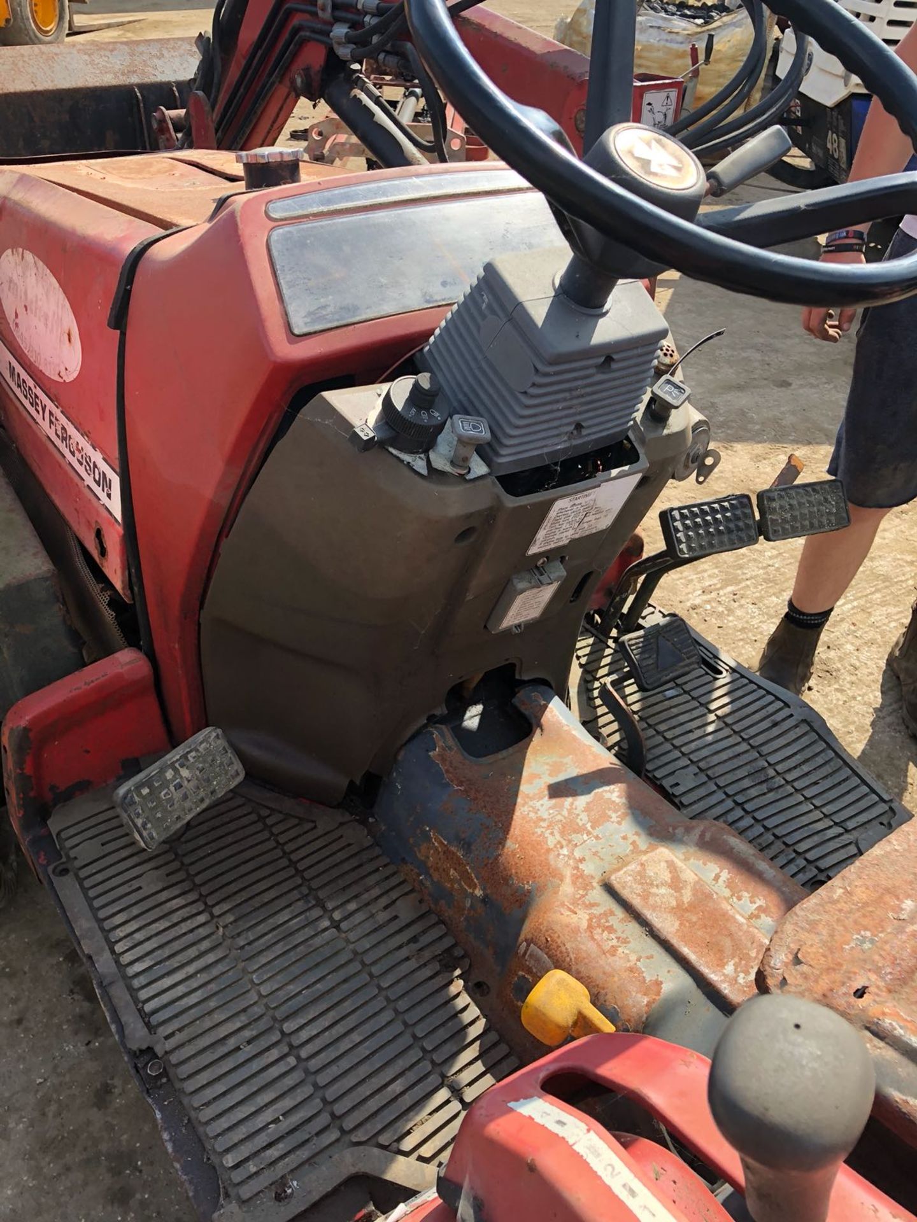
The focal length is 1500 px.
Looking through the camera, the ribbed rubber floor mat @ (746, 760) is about 2.23 m away.
